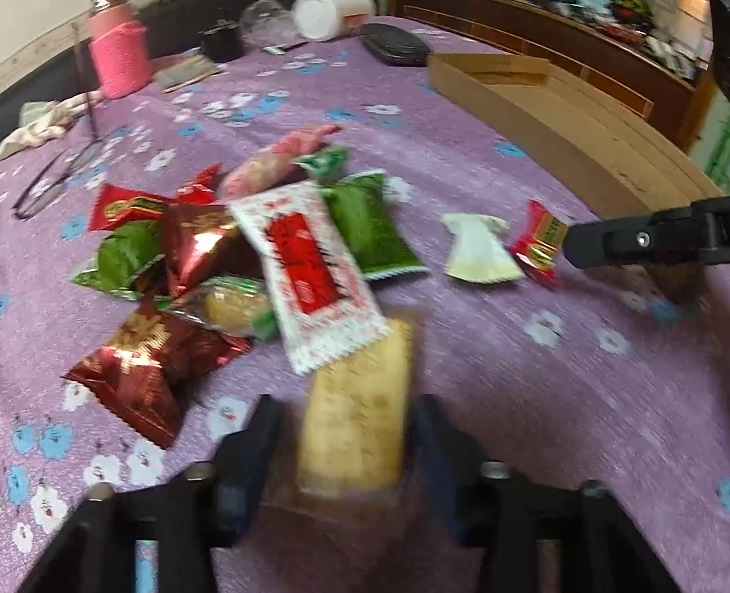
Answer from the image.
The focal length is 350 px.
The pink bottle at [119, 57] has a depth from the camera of 30.8 centimetres.
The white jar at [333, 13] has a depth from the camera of 38.2 centimetres.
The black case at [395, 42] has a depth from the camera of 33.0 centimetres.
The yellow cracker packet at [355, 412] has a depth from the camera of 11.6 centimetres.
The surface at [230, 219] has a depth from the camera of 14.0 centimetres.
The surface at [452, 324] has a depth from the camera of 14.9 centimetres.
